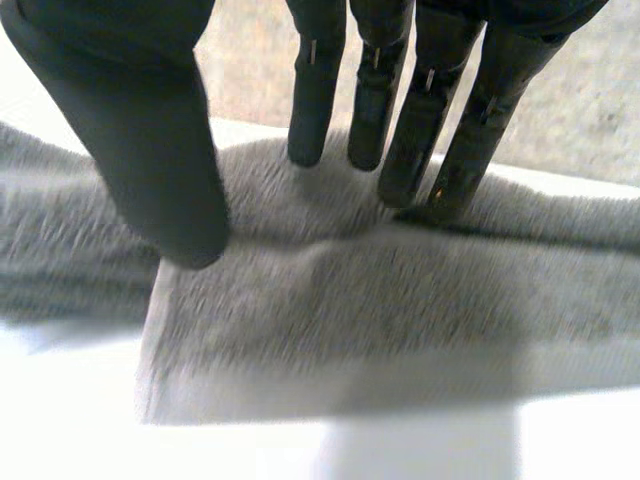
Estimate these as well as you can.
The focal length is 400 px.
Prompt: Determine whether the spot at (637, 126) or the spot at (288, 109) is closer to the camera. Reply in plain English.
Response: Between the spot at (637, 126) and the spot at (288, 109), the one closer to the camera is the spot at (637, 126).

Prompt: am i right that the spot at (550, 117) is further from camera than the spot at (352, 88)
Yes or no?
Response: No.

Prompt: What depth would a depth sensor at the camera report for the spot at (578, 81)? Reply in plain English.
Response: Relative to the camera, the spot at (578, 81) sits at a depth of 18.4in.

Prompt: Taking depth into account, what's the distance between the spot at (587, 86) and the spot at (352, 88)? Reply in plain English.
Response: A straight line from the spot at (587, 86) to the spot at (352, 88) would be 12.2in long.

